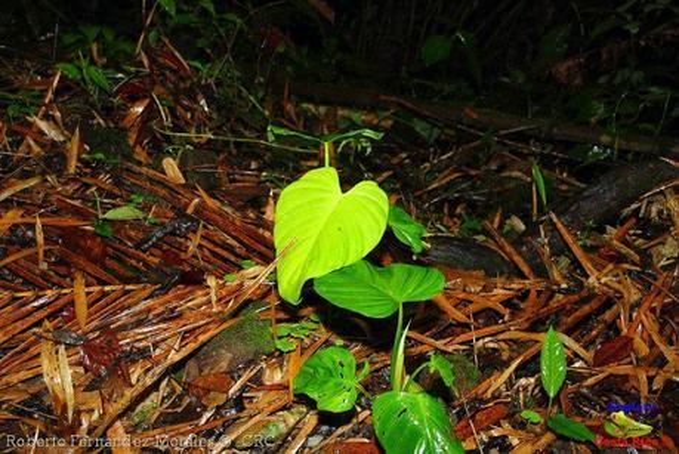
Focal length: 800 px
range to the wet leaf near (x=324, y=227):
97.2 cm
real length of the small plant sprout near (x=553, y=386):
14.5 cm
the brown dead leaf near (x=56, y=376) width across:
3.5 cm
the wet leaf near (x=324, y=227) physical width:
12.2 cm
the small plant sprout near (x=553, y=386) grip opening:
5.9 cm
